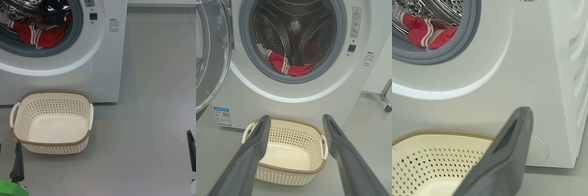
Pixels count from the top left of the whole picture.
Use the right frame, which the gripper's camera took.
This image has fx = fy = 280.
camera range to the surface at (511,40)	53 centimetres.
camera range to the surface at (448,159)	75 centimetres.
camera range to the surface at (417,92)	71 centimetres.
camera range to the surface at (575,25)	66 centimetres.
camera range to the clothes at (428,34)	71 centimetres.
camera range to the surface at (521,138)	10 centimetres.
